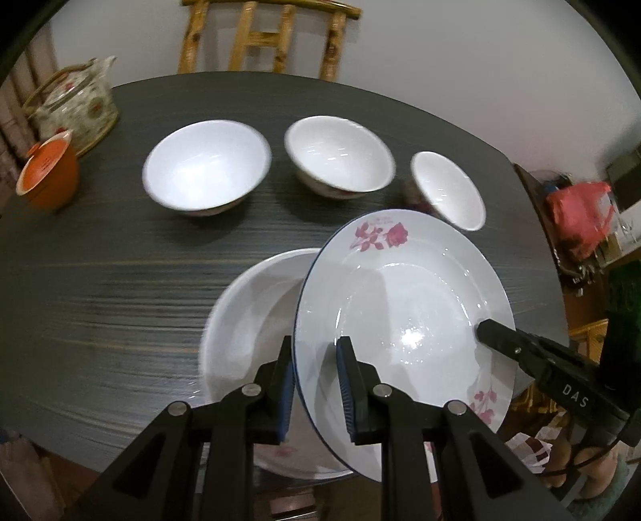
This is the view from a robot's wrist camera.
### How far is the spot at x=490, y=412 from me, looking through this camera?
13.0 centimeters

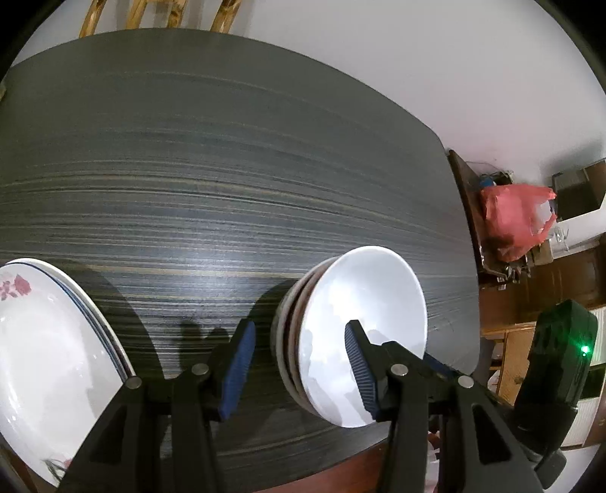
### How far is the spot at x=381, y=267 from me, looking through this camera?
16.6 centimeters

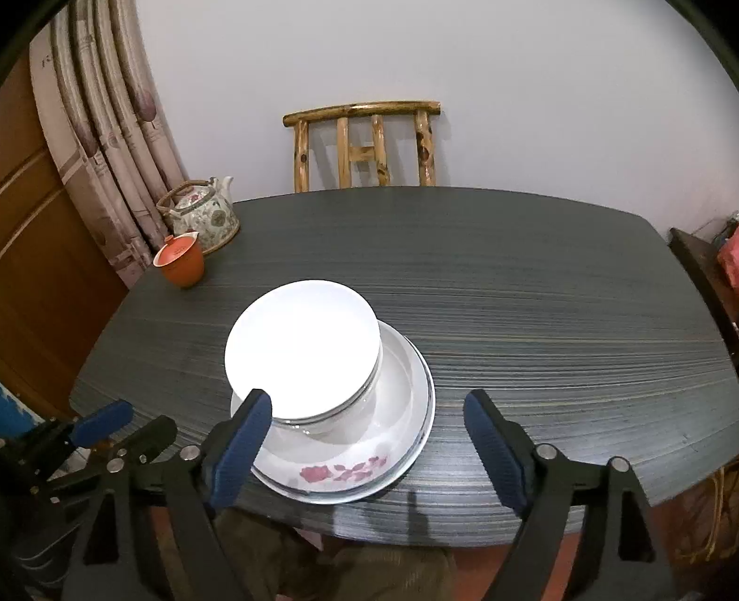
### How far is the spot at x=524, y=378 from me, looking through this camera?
24.3 centimeters

